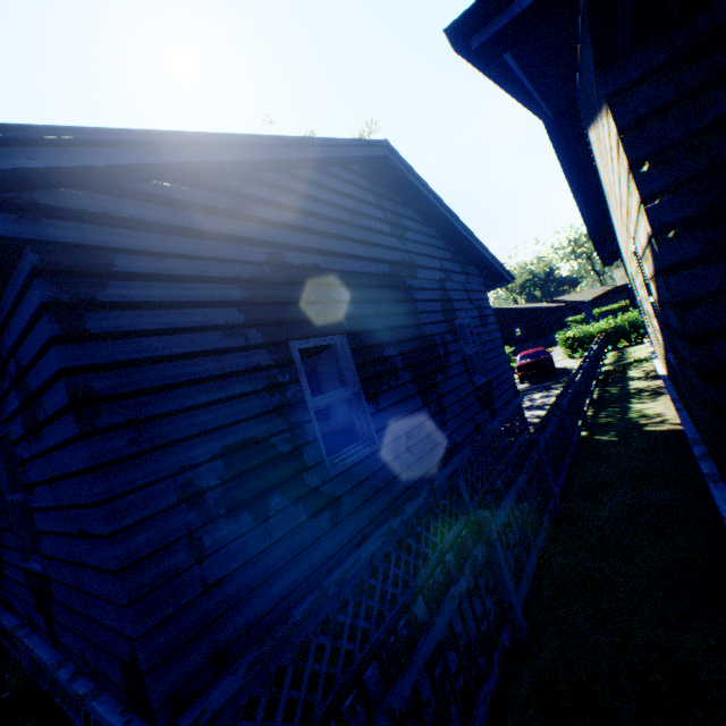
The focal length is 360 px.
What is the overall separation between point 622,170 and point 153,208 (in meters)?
4.03

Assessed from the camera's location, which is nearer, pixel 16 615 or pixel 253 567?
pixel 253 567

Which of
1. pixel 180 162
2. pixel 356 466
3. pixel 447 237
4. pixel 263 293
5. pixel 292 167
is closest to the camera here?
pixel 180 162

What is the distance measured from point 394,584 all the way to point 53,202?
18.6 ft

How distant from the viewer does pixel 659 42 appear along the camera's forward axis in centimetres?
235

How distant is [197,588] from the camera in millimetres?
2770

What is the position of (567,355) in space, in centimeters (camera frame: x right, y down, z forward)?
(1376, -50, 2439)

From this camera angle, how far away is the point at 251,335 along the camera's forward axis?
12.4ft

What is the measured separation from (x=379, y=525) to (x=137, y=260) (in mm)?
3858

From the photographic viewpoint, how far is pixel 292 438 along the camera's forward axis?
3.83m

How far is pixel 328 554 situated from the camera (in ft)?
12.5

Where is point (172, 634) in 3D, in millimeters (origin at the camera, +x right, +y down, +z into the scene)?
(-1345, 1924, 2570)

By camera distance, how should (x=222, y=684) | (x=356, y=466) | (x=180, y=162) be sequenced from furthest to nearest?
(x=356, y=466), (x=180, y=162), (x=222, y=684)

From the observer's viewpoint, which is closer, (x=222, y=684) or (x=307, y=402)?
(x=222, y=684)

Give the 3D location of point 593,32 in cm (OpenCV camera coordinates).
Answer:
(138, -198, 218)

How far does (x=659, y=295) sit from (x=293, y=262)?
12.7 feet

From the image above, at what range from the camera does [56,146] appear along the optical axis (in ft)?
7.64

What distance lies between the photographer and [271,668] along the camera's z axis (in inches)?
123

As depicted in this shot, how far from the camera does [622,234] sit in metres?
6.26

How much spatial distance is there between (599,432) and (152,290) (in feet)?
31.6

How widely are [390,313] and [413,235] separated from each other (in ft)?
8.26

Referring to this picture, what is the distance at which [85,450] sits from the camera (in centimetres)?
246

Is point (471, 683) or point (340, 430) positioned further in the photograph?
point (340, 430)
